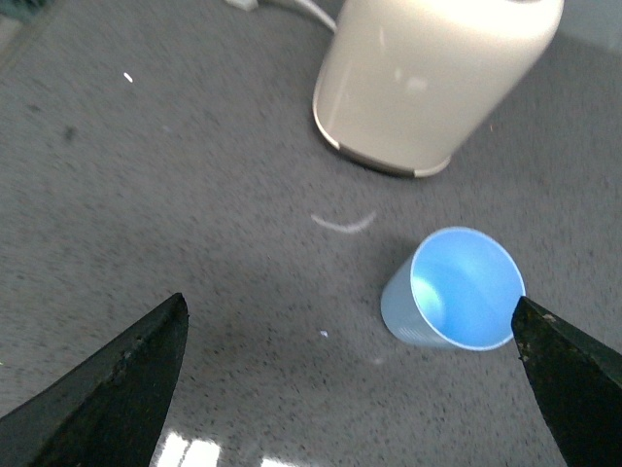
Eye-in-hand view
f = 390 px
By my estimate, the spot at pixel (310, 31) is 40.4 centimeters from the camera.
By my estimate, the spot at pixel (201, 288) is 28.2 centimeters from the camera.
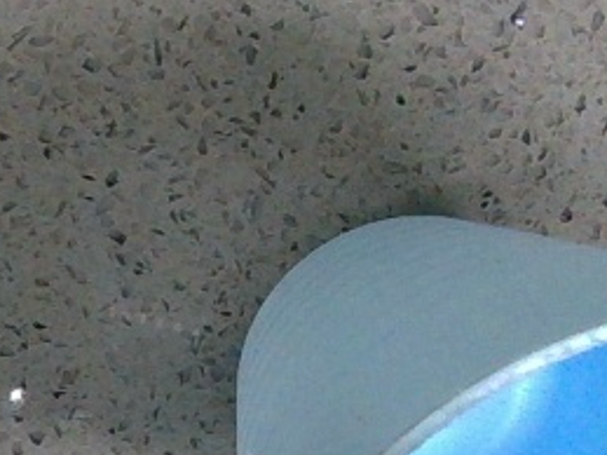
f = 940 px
By my estimate, the spot at pixel (221, 252) is 15.7 centimeters from the camera.
By my estimate, the spot at pixel (104, 158) is 14.8 centimeters from the camera.
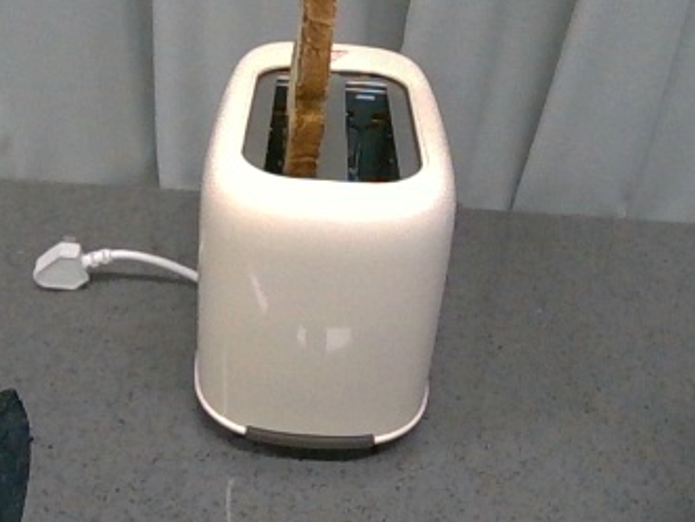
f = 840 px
By my estimate, the spot at pixel (268, 338) is 41.5 centimeters from the camera.
By my estimate, the spot at pixel (549, 424) is 50.4 centimeters from the camera.
